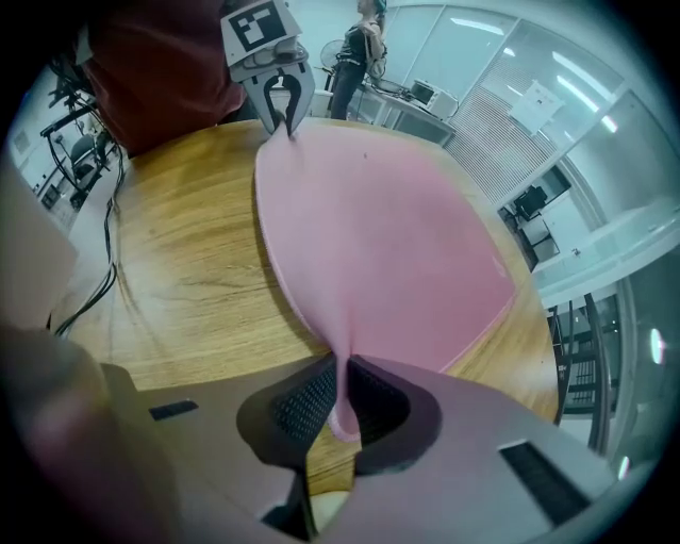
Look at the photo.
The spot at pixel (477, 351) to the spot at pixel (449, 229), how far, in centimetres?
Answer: roughly 16.8 centimeters
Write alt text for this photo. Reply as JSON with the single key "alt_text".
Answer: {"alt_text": "Fisheye view of two grippers holding a pink sheet of material over a wooden table in a bright room, with a person standing in the background."}
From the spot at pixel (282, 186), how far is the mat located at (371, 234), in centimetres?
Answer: It comes to 10.5 centimeters.
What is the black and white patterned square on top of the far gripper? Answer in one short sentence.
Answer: It is a printed fiducial marker.
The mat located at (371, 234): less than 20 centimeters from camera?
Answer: Yep
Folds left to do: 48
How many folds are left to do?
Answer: 48 folds
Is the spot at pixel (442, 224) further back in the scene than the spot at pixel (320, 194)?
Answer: Yep
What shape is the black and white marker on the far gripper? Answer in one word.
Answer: Square
